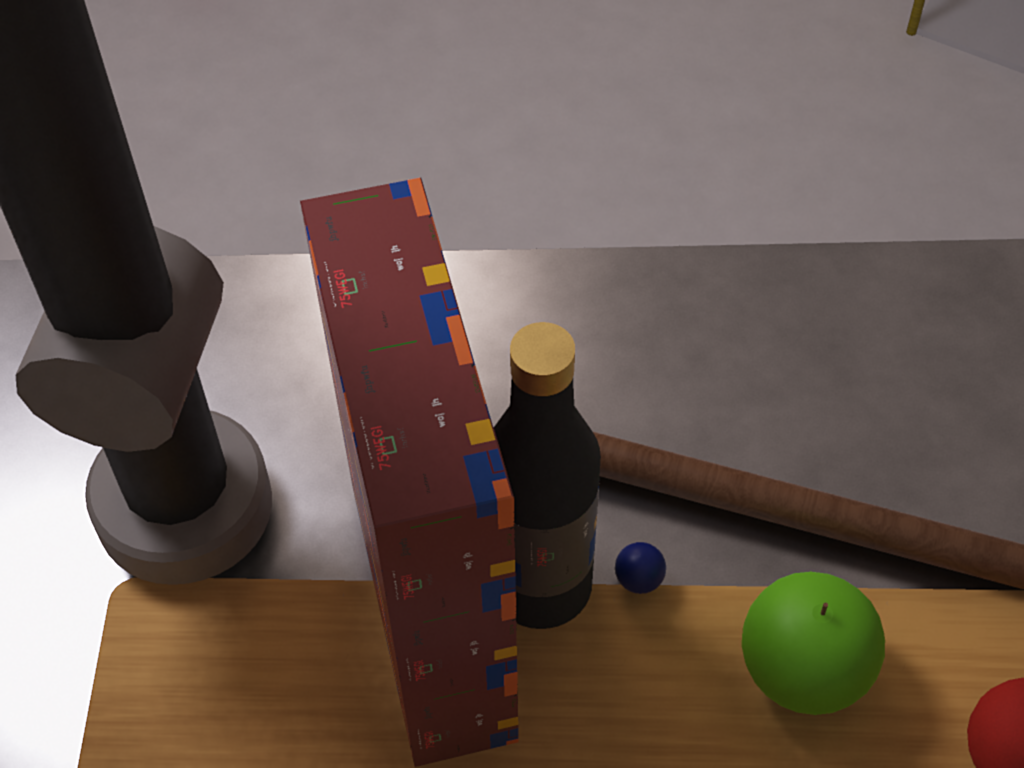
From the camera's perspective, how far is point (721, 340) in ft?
3.32

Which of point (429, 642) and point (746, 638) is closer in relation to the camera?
point (429, 642)

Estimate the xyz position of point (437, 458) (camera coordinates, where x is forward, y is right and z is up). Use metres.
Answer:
(0.652, -0.031, -0.031)

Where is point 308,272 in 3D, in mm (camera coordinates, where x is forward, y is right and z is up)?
(1047, -135, 74)

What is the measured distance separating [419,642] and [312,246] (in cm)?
18.9

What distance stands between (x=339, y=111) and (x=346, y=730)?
1367 millimetres

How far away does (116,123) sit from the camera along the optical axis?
0.67 meters

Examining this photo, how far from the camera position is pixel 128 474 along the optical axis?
85.6cm

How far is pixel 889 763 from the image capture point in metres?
0.85

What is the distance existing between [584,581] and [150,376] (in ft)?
0.88

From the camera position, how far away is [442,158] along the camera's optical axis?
2.05m

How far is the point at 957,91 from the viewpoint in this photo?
2113mm

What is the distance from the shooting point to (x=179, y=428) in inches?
32.73

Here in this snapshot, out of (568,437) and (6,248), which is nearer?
(568,437)

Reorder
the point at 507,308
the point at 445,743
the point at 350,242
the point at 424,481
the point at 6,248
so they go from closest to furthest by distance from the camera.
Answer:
the point at 424,481, the point at 350,242, the point at 445,743, the point at 507,308, the point at 6,248

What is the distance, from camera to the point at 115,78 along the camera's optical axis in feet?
7.04

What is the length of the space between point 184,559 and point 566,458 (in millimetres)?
251
